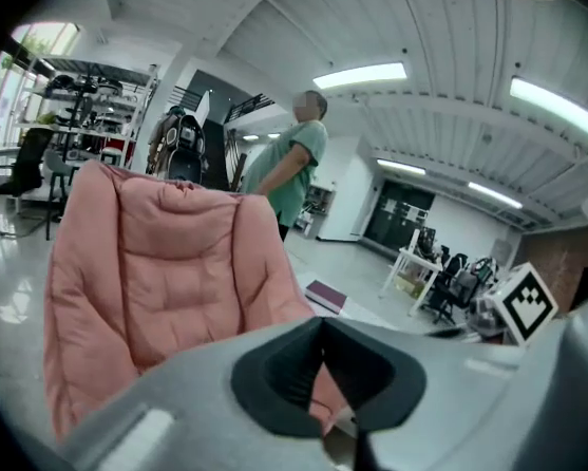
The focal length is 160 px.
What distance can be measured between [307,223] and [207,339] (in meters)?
3.248

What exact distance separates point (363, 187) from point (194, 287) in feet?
14.612

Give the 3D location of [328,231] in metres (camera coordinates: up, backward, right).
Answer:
(0.094, -3.848, 0.855)

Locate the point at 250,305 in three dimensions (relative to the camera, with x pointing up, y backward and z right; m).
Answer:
(-0.232, -0.502, -0.147)

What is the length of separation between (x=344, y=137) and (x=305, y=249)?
287.0 centimetres

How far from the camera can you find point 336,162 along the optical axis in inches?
139.37

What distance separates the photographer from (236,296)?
518mm

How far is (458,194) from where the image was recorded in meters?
2.923

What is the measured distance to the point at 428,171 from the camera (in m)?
3.051

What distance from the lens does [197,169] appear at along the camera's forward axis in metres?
1.261

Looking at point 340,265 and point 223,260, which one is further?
point 340,265

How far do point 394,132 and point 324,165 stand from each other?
1.765 m

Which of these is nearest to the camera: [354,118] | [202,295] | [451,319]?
[202,295]

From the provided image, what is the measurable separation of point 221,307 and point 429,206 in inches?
213.21

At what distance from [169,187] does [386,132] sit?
12.229ft

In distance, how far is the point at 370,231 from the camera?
4867mm

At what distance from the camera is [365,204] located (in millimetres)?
4405

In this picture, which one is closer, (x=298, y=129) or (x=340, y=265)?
(x=298, y=129)

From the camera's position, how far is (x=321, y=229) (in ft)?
12.267

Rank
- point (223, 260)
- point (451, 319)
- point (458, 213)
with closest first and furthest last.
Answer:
point (223, 260)
point (451, 319)
point (458, 213)

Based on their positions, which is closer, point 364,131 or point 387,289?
point 387,289

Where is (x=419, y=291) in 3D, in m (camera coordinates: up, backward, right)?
(-1.019, -2.230, 2.211)

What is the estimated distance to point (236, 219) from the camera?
568 millimetres
